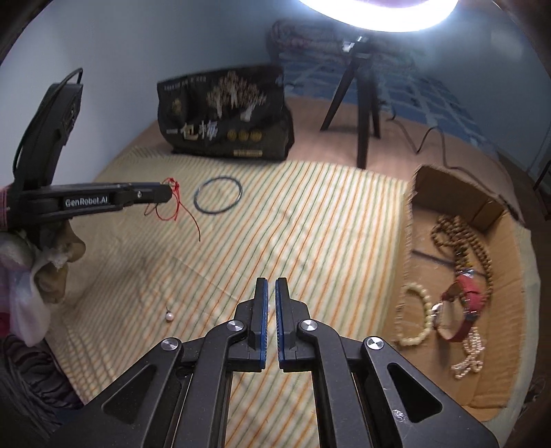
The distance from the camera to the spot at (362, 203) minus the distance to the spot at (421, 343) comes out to 4.3 inches.
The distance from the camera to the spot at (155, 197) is 6.9 inches.
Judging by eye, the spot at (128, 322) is 7.7 inches from the camera.
